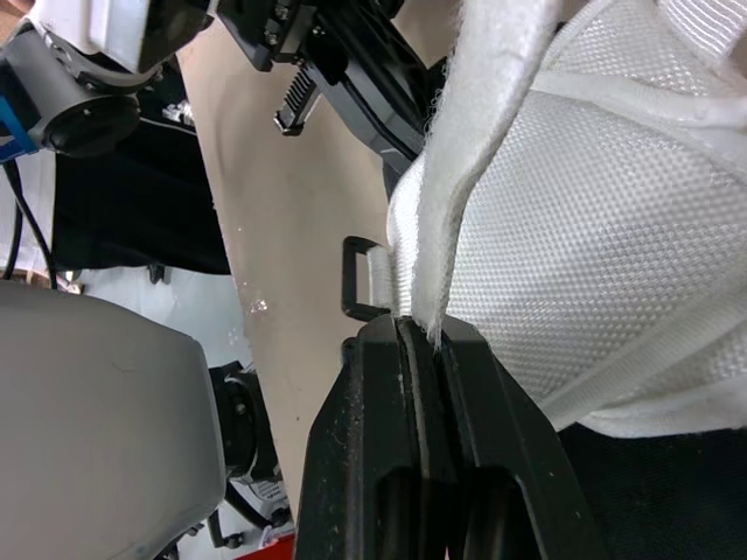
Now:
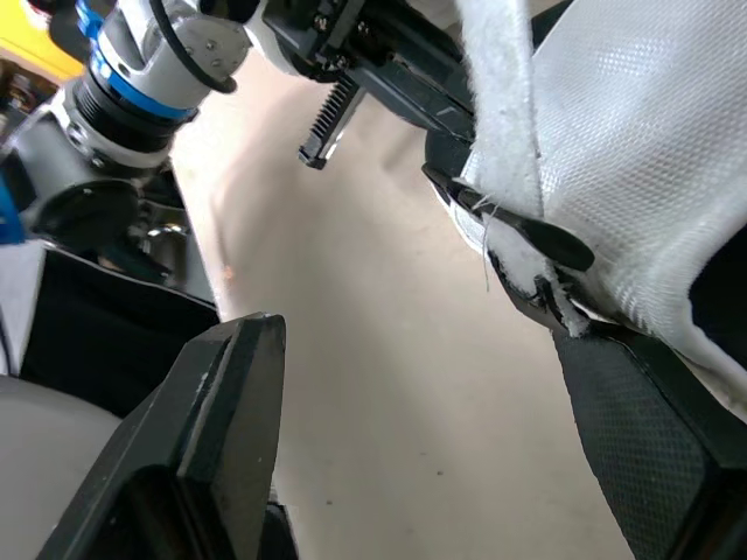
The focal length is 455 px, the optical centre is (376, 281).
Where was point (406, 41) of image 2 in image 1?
[358, 57]
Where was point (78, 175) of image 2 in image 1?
[74, 95]
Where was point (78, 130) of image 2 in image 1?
[63, 52]
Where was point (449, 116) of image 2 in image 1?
[398, 143]
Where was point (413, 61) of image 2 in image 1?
[367, 82]
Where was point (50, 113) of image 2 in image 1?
[30, 20]
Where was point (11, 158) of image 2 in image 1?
[3, 69]
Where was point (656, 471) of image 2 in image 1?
on the gripper
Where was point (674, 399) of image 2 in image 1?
on the gripper
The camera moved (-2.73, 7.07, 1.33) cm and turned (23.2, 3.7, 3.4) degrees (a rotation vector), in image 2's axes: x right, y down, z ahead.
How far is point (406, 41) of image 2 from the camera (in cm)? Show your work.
Same point in image 1: (358, 57)
Lens distortion: small
With the camera's turn undone = (358, 57) rotated by (-23.2, -3.7, -3.4) degrees = (325, 259)
Disparity in y = 259 − 41 = 218 px
Pixels from centre = 259 − 281 = -22 px
Depth = (focal length × move down − pixels from centre × move ahead) ÷ disparity = (455 × 7.07 − (-22) × 1.33) ÷ 218 = (3216.85 − (-29.26)) ÷ 218 = 3246.11 ÷ 218 = 14.9 cm
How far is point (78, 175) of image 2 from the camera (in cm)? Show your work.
Same point in image 1: (74, 95)
Lens distortion: small
With the camera's turn undone = (74, 95) rotated by (-23.2, -3.7, -3.4) degrees = (48, 303)
Disparity in y = 303 − 175 = 128 px
Pixels from centre = 303 − 281 = 22 px
Depth = (focal length × move down − pixels from centre × move ahead) ÷ disparity = (455 × 7.07 − 22 × 1.33) ÷ 128 = (3216.85 − 29.26) ÷ 128 = 3187.59 ÷ 128 = 24.9 cm
